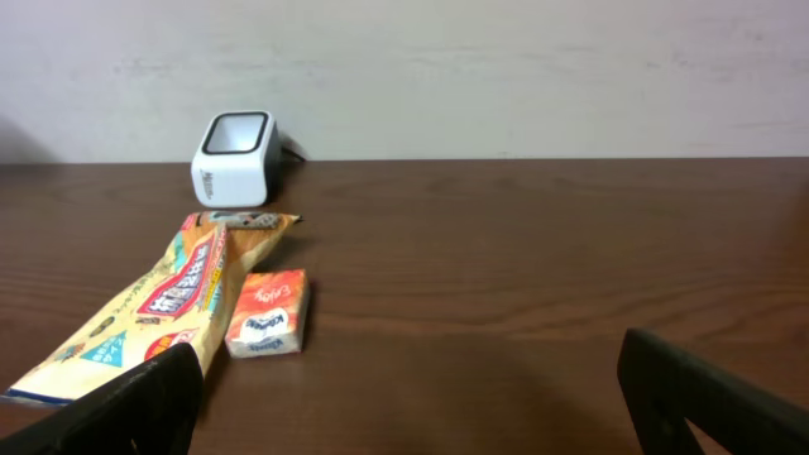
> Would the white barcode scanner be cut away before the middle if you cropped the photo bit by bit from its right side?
No.
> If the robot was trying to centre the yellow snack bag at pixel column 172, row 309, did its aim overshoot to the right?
Yes.
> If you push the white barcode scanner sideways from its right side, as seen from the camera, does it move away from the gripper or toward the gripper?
Away from the gripper.
